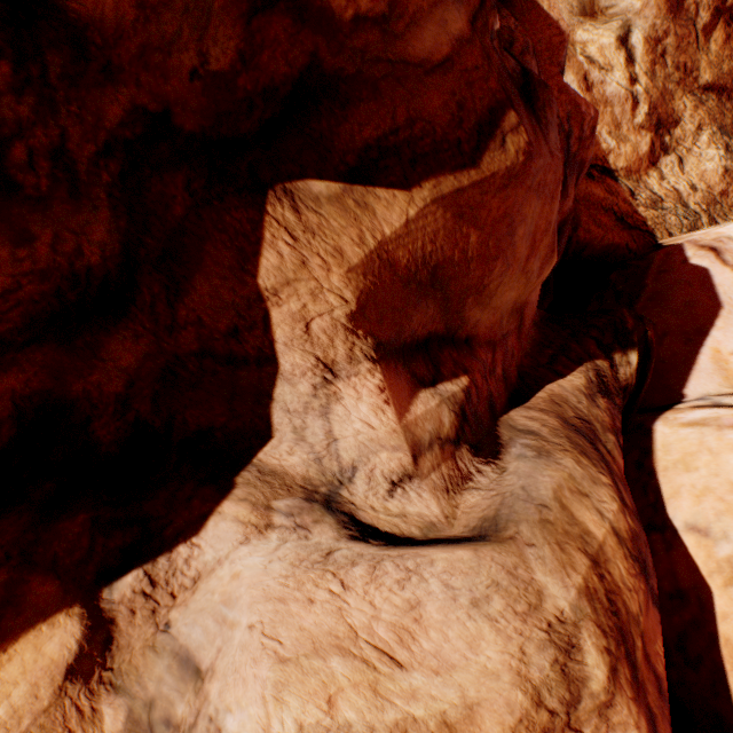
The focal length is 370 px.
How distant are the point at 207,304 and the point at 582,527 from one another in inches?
113

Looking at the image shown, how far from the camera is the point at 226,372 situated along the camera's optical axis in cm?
273

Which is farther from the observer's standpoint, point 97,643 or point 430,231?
point 430,231

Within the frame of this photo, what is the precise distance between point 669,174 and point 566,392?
1148 cm

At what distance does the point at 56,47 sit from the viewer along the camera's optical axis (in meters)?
2.21

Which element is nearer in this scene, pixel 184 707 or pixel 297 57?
pixel 184 707

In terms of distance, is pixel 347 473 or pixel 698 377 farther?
pixel 698 377

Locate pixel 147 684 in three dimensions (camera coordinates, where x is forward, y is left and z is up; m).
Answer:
(1.86, 1.11, -1.61)

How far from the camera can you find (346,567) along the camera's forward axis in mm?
1961

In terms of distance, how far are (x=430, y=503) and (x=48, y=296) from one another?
2.92 metres

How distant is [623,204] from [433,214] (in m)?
10.5

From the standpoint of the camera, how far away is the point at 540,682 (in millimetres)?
1692

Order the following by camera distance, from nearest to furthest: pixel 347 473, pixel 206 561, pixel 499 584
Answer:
pixel 499 584
pixel 206 561
pixel 347 473

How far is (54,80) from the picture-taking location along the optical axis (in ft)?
7.37

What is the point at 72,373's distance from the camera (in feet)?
8.43

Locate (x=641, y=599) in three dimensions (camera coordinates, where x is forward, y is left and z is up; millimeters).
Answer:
(2156, -1621, -1371)

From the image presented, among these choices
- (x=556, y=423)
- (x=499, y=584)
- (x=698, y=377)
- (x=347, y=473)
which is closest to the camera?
(x=499, y=584)

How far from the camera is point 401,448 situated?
8.25 ft

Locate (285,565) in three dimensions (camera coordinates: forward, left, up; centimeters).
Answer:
(205, 45, -111)

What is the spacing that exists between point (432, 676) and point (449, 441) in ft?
4.77

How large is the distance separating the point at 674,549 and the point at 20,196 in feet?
21.6

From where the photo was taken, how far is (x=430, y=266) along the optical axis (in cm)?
303

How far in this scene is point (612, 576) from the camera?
207 cm
